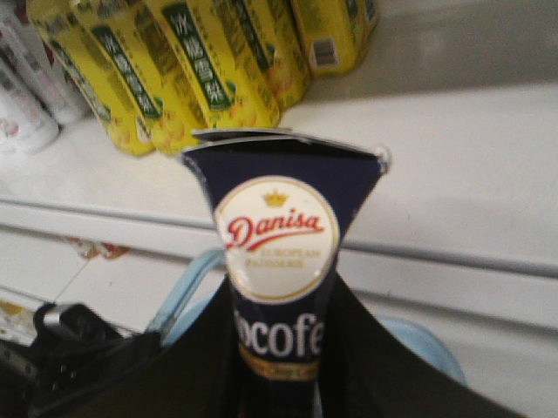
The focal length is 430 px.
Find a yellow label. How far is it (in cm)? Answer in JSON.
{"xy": [202, 30], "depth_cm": 33.8}
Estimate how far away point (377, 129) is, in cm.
36.5
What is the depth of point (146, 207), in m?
0.398
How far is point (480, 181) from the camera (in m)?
0.277
